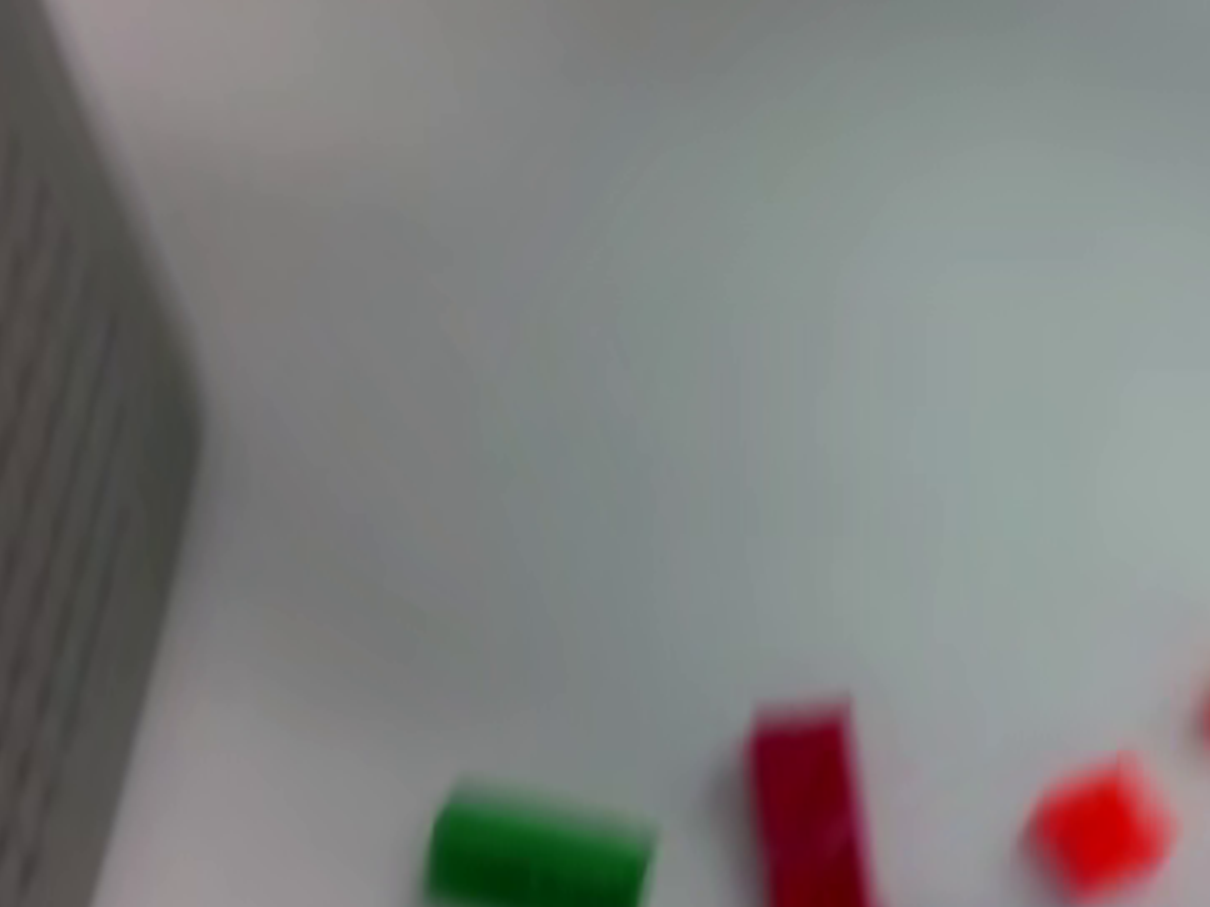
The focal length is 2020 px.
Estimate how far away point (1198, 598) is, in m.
0.330
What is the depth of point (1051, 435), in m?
0.345
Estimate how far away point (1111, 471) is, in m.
0.342
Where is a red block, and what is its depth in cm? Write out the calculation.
Position in the image: (1098, 831)
Opposite edges: (1044, 859), (1157, 803)
Span in pixels = sqrt((1157 - 1044)^2 + (859 - 803)^2) = 126 px
Physical span ≈ 1.9 cm
Distance = focal length * physical span / span in pixels = 2020 * 1.9 / 126 = 30.5 cm
